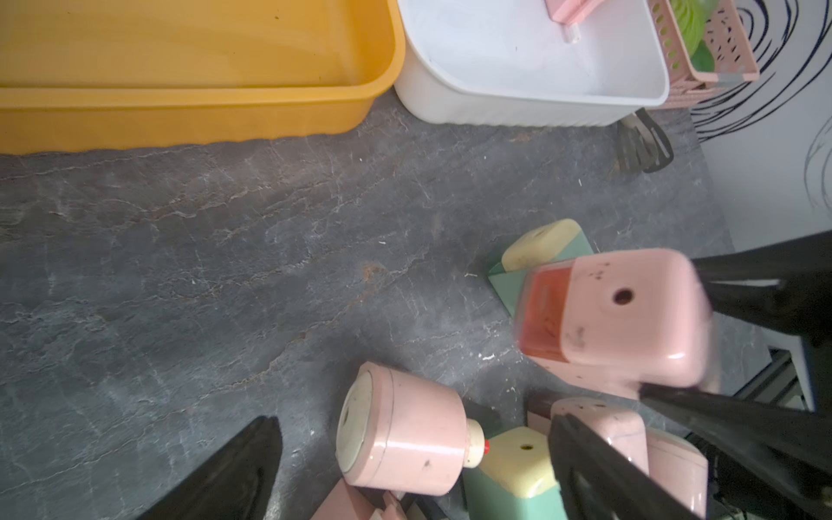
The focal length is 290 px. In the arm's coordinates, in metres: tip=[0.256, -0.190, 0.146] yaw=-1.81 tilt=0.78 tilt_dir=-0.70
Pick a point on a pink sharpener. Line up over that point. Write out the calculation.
Pink sharpener: at (408, 439)
Going straight down, the gripper lands at: (363, 389)
Gap right in the image: about 0.020 m
Gap up in the image: about -0.021 m
Image right, in the arm's axes = (cos(yaw), sin(yaw)) = (cos(-1.81), sin(-1.81)) = (-0.237, -0.972)
Image up, in the arm's axes = (-sin(yaw), cos(yaw)) = (0.972, -0.237)
Move = gap right * image right + gap up * image up = 0.020 * (-0.237, -0.972) + (-0.021) * (0.972, -0.237) = (-0.025, -0.014) m
Goal = tip + move = (0.256, -0.190) + (-0.025, -0.014) = (0.231, -0.204) m
Distance to move = sqrt((-0.025)^2 + (-0.014)^2) = 0.029 m
Lined up already (within 0.02 m)? 0.029 >= 0.02, so no
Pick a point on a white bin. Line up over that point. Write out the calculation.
White bin: at (495, 67)
Going straight down, the gripper lands at: (363, 389)
Gap right in the image: about 0.163 m
Gap up in the image: about 0.307 m
Image right, in the arm's axes = (cos(yaw), sin(yaw)) = (cos(-1.81), sin(-1.81)) = (-0.237, -0.972)
Image up, in the arm's axes = (-sin(yaw), cos(yaw)) = (0.972, -0.237)
Move = gap right * image right + gap up * image up = 0.163 * (-0.237, -0.972) + 0.307 * (0.972, -0.237) = (0.260, -0.231) m
Goal = tip + move = (0.256, -0.190) + (0.260, -0.231) = (0.516, -0.421) m
Distance to move = sqrt(0.260^2 + (-0.231)^2) = 0.348 m
Lined up already (within 0.02 m)? 0.348 >= 0.02, so no
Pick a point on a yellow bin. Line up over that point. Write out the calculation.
Yellow bin: at (148, 73)
Going straight down, the gripper lands at: (363, 389)
Gap right in the image: about -0.141 m
Gap up in the image: about 0.193 m
Image right, in the arm's axes = (cos(yaw), sin(yaw)) = (cos(-1.81), sin(-1.81)) = (-0.237, -0.972)
Image up, in the arm's axes = (-sin(yaw), cos(yaw)) = (0.972, -0.237)
Move = gap right * image right + gap up * image up = -0.141 * (-0.237, -0.972) + 0.193 * (0.972, -0.237) = (0.221, 0.091) m
Goal = tip + move = (0.256, -0.190) + (0.221, 0.091) = (0.477, -0.099) m
Distance to move = sqrt(0.221^2 + 0.091^2) = 0.239 m
Lined up already (within 0.02 m)? 0.239 >= 0.02, so no
